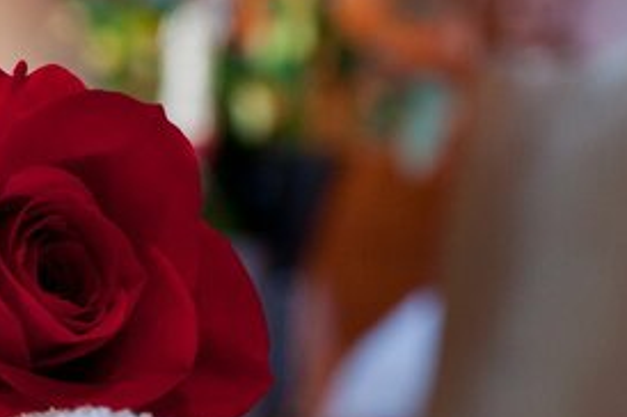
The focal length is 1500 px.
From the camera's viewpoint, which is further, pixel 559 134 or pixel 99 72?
pixel 99 72

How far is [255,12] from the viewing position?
223 cm

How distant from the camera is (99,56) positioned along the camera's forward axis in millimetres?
1928

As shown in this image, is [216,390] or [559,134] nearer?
[216,390]

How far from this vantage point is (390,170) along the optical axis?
226cm

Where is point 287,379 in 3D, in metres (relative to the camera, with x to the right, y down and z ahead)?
(-0.03, 0.21, 1.87)

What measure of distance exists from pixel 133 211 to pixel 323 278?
192cm

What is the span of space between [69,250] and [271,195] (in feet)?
5.90

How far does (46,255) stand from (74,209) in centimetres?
1

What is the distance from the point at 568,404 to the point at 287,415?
2.20ft

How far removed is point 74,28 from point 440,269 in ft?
2.19

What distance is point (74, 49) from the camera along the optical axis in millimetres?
1943

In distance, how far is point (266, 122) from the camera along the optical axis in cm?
214

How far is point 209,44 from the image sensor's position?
6.80ft

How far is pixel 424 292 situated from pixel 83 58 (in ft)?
1.79

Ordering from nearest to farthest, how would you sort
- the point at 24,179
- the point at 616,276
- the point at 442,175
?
the point at 24,179 → the point at 616,276 → the point at 442,175

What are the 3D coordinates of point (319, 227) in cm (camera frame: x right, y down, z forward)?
(1, 3, 213)

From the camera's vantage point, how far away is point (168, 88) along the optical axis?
198 centimetres

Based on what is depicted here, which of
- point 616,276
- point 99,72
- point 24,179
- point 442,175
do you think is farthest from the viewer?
point 442,175

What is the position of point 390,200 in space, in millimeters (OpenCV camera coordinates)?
(114, -12, 2242)

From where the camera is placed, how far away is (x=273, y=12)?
84.6 inches

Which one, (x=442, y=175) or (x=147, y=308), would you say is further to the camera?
(x=442, y=175)

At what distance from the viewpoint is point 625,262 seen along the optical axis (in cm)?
124
